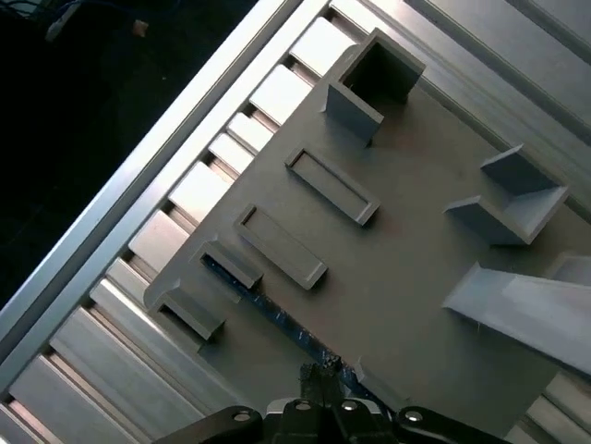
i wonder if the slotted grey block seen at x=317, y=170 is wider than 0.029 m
No
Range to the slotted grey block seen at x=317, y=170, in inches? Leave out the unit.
8.2
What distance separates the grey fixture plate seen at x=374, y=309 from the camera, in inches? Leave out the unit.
8.5
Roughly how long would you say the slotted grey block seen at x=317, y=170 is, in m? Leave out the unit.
0.057
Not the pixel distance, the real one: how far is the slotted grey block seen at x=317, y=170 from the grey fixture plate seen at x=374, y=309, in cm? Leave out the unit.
8.8
